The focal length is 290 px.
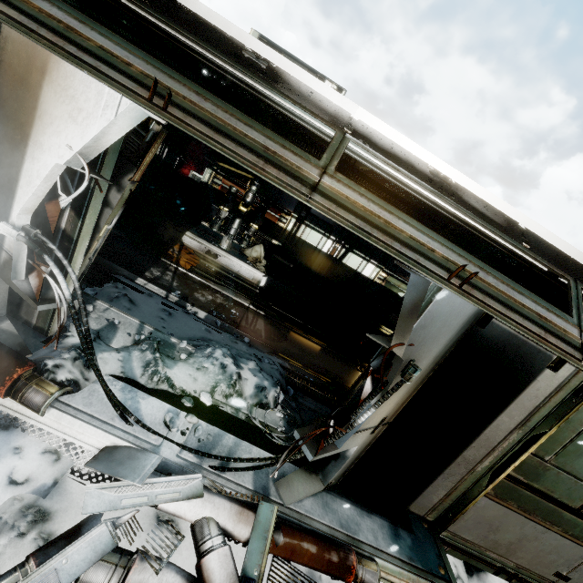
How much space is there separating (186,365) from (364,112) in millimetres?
5089

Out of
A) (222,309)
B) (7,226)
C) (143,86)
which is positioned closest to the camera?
(7,226)

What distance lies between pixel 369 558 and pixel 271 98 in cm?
551

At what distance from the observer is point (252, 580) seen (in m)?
2.48

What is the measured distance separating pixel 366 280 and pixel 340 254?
4.80ft

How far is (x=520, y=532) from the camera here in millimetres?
3705

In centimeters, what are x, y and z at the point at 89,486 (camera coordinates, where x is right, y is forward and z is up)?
(-157, 227, -152)

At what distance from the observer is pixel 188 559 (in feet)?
8.24

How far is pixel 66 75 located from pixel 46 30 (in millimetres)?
1252

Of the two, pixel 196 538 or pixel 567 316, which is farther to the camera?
pixel 567 316

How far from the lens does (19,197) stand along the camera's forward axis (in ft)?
7.79

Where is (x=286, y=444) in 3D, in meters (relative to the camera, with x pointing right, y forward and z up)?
(-0.06, 3.74, -1.97)

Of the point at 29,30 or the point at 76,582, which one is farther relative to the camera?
the point at 29,30

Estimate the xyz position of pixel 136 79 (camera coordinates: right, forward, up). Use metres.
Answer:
(-1.48, 2.78, 2.02)

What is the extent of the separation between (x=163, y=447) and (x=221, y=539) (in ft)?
3.21

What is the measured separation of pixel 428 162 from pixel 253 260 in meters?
6.35

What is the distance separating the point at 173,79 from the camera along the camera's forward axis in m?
2.93

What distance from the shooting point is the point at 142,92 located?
2.75m

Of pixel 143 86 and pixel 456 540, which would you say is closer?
pixel 143 86

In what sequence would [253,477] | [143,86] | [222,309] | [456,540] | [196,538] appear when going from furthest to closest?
[222,309] > [456,540] > [253,477] > [143,86] > [196,538]

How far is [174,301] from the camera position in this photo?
6.14 m

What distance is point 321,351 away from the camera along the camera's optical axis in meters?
7.89

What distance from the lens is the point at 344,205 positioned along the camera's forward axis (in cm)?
304
